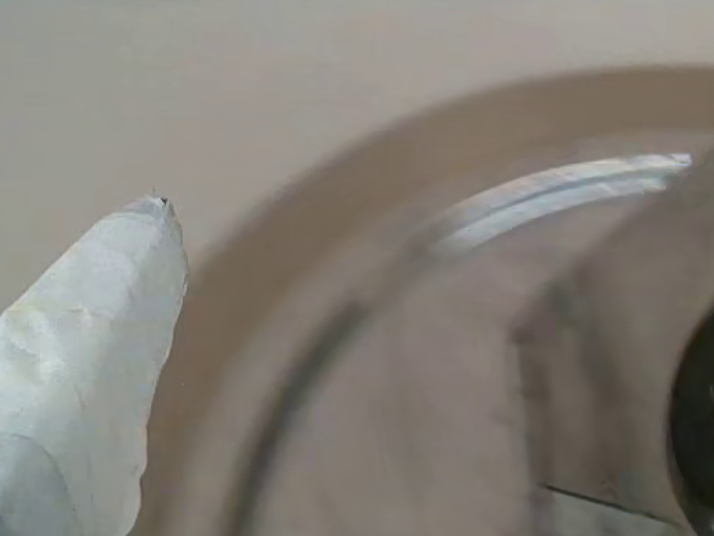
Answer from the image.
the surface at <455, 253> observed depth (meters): 0.21
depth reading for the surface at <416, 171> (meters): 0.22
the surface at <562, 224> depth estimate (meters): 0.22
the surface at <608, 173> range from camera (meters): 0.22
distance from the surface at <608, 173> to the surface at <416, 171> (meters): 0.05
